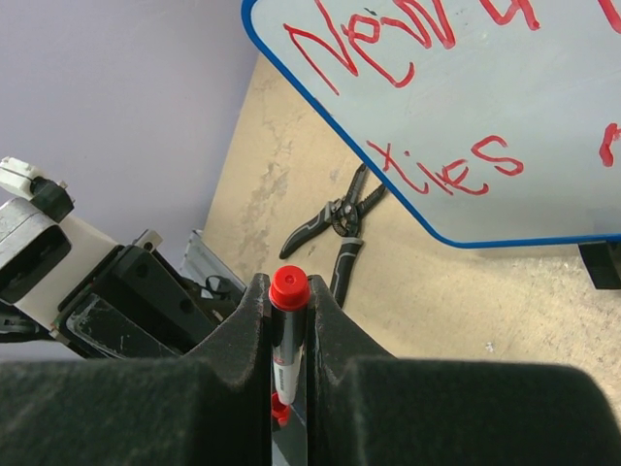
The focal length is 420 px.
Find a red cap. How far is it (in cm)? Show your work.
Pixel: (288, 285)
Edges: (270, 288), (309, 288)
Apparent size = 309 − 270 = 39 px
Real size ≈ 1.1 cm
Depth = focal length × real size / apparent size = 420 × 1.1 / 39 = 11.8 cm
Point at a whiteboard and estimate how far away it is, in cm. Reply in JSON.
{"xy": [511, 106], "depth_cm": 18.4}
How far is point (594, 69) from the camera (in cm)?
15.5
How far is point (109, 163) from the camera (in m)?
0.690
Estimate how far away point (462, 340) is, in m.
0.302
